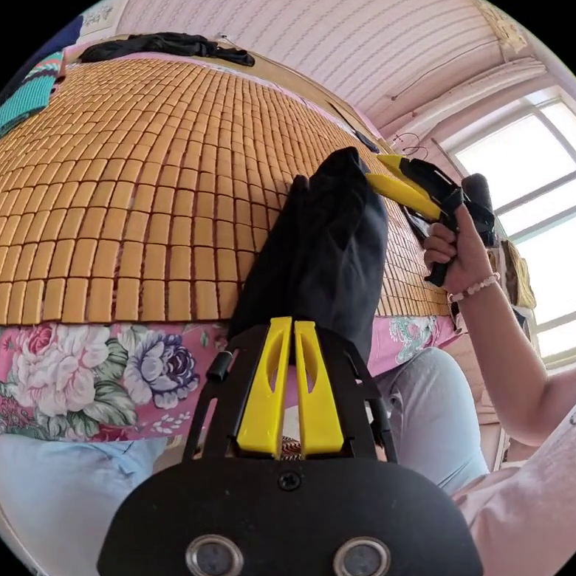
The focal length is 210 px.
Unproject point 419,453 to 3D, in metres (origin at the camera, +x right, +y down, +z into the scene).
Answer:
(0.232, 0.282, 0.240)

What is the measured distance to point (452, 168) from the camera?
1435mm

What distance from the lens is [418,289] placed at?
53.3cm

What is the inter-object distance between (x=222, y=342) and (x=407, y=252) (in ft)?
1.976

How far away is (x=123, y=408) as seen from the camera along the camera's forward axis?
130 mm

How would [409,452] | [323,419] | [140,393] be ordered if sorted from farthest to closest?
[409,452] > [140,393] > [323,419]

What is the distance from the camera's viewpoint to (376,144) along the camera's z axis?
1.147 meters

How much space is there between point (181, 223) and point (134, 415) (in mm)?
210

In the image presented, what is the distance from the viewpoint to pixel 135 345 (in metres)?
0.156

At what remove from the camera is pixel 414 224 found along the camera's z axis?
2.397 feet

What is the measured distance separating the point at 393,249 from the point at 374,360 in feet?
1.081

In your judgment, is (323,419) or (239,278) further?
(239,278)

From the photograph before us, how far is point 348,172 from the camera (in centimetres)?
27.3

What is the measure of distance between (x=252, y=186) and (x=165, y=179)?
0.435 ft

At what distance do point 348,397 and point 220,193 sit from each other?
291 millimetres

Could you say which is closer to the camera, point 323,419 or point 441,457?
point 323,419

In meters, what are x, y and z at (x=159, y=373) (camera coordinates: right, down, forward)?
(-0.119, 0.074, 0.159)

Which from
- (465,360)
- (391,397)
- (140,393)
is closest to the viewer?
(140,393)

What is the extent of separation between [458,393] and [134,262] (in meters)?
0.596

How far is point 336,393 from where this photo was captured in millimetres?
72

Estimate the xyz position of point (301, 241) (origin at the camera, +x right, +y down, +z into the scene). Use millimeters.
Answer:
(17, -60, 261)

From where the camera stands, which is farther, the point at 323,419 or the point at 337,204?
the point at 337,204

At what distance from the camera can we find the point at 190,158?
26.9 centimetres
